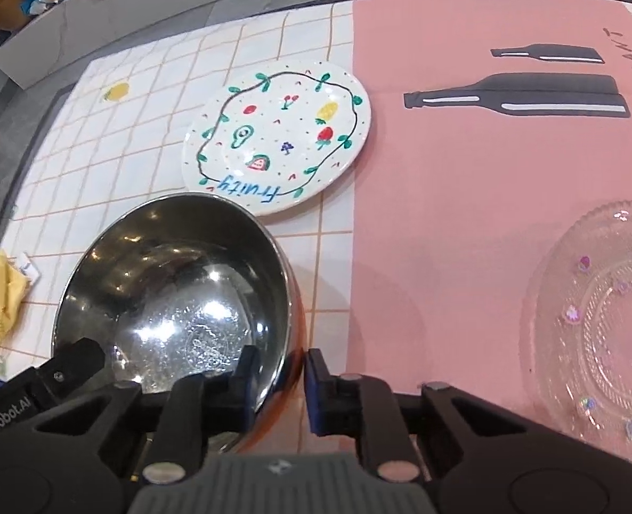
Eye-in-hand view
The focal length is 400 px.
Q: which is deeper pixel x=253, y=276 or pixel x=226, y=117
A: pixel x=226, y=117
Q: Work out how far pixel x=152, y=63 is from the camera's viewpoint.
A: 0.384 m
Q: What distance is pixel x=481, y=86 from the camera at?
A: 0.243 m
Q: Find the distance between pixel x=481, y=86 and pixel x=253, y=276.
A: 0.204 m
